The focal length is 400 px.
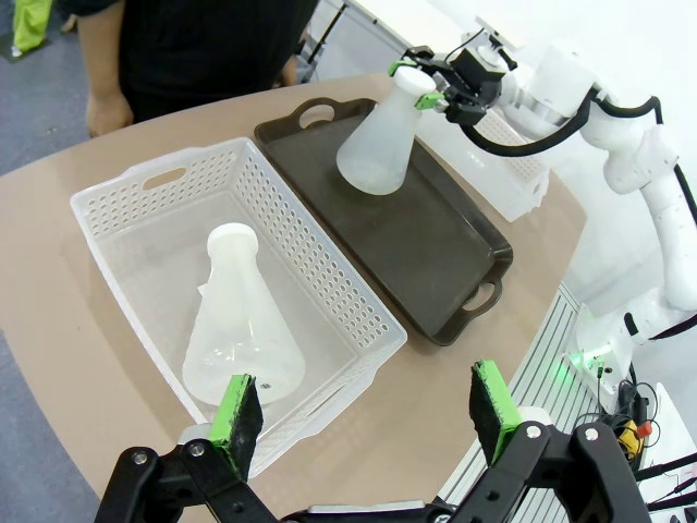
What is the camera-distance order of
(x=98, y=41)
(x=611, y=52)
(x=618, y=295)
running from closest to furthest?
(x=98, y=41), (x=611, y=52), (x=618, y=295)

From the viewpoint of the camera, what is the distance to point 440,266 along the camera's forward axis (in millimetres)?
567

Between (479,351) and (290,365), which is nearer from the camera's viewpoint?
(290,365)

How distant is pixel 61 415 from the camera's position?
0.880 feet

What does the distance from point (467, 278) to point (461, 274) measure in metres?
0.013

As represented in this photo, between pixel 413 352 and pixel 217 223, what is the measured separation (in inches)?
11.07

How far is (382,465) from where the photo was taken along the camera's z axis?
1.260 ft

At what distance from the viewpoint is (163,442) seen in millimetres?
304

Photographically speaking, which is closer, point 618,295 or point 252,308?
point 252,308

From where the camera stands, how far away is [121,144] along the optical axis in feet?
1.409

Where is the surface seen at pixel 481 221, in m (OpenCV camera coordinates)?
(0.229, -0.077, 0.645)

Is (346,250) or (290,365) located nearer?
(290,365)

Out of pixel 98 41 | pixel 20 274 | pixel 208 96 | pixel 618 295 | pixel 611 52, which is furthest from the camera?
pixel 618 295

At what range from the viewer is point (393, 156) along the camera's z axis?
508mm

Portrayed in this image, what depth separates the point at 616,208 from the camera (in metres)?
1.321

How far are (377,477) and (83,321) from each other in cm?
33.7

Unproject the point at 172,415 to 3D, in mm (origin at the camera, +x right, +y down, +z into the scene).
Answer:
(-160, 137, 320)

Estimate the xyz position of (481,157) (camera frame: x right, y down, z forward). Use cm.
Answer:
(25.1, -20.4, 68.8)

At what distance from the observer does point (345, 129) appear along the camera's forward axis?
63.3 centimetres

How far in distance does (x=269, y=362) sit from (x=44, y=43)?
8.019 feet

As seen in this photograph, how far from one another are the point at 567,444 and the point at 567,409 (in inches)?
33.26

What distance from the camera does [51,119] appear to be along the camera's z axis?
133.7 centimetres

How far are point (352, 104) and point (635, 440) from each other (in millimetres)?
998
